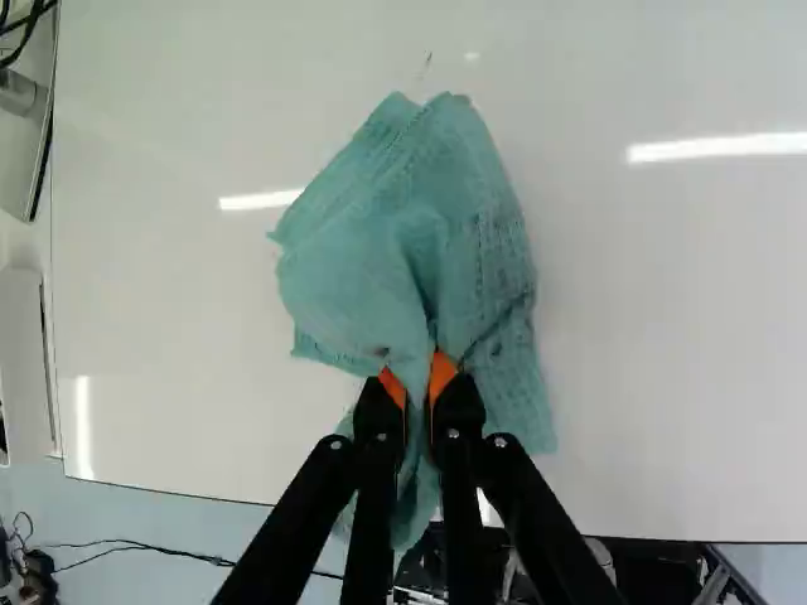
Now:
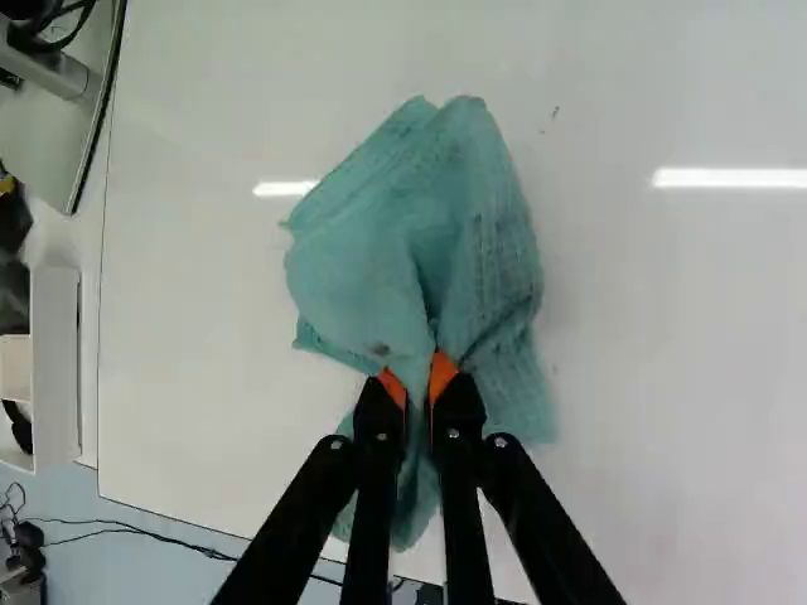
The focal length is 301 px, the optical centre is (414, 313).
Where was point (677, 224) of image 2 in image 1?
[545, 148]
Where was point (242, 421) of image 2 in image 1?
[182, 386]
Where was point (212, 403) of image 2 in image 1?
[155, 373]
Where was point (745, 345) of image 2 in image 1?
[618, 251]
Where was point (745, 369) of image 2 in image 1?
[620, 274]
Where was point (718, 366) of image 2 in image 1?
[594, 274]
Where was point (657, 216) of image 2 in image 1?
[527, 142]
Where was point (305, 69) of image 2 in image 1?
[212, 52]
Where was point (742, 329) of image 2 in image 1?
[613, 237]
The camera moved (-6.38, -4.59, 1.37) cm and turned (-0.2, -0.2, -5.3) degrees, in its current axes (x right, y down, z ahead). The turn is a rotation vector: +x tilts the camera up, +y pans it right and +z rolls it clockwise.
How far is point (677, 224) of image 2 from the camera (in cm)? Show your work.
Same point in image 1: (545, 148)
Lens distortion: small
Without the rotation = (545, 148) rotated by (0.2, 0.2, 5.3) degrees = (561, 159)
Shift in x = 561 - 677 = -116 px
Pixels from centre = 561 - 414 = 147 px
Depth = (focal length * move right - pixels from centre * move ahead) / shift = (301 * (-6.38) - 147 * 1.37) / (-116) = (-1920.38 - 201.39) / (-116) = -2121.77 / (-116) = 18.3 cm
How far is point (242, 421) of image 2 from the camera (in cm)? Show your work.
Same point in image 1: (182, 386)
Lens distortion: small
Without the rotation = (182, 386) rotated by (0.2, 0.2, 5.3) degrees = (178, 363)
Shift in x = 178 - 242 = -64 px
Pixels from centre = 178 - 414 = -236 px
Depth = (focal length * move right - pixels from centre * move ahead) / shift = (301 * (-6.38) - (-236) * 1.37) / (-64) = (-1920.38 - (-323.32)) / (-64) = -1597.06 / (-64) = 25.0 cm
